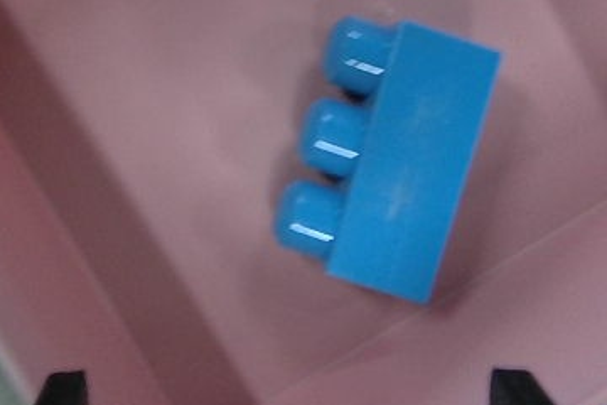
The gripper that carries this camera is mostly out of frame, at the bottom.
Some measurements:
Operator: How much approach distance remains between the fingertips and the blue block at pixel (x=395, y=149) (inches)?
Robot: 4.7 inches forward.
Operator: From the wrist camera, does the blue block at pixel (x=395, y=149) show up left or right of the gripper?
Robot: Right, as far as I can tell.
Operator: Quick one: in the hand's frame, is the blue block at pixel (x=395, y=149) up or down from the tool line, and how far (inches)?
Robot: Move the gripper 1.2 inches up.
